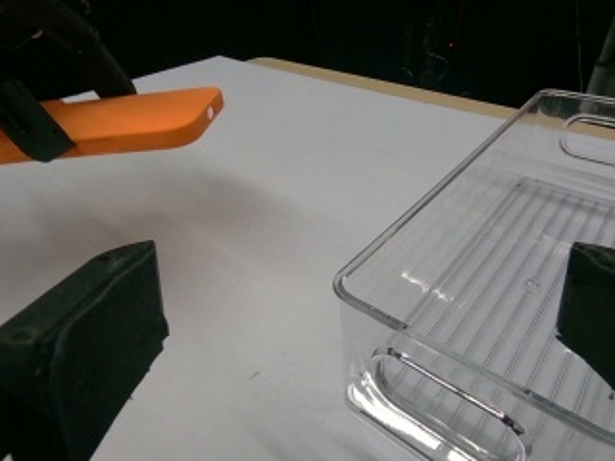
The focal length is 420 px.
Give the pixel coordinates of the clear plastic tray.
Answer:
(533, 289)

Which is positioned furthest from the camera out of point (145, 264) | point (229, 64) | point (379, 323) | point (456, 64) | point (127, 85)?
point (456, 64)

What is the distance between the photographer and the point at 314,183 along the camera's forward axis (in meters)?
0.356

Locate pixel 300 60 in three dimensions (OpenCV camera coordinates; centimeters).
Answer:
(-2.5, -68.4, 167.8)

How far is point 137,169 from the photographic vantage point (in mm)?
395

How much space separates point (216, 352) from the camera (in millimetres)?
221

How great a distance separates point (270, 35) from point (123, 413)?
1.557 m

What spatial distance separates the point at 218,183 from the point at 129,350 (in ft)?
0.995

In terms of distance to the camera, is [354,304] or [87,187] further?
[87,187]

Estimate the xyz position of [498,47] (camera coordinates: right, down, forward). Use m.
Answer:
(0.792, -0.759, 1.688)

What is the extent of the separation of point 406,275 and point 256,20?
1.470m

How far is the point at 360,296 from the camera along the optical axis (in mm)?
172

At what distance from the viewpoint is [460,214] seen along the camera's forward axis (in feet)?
0.779

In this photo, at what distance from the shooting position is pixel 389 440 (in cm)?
17.6

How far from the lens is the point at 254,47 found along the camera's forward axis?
1485mm

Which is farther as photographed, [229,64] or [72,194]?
[229,64]

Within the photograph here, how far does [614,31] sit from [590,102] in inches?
55.05

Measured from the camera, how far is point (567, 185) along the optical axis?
0.317 metres
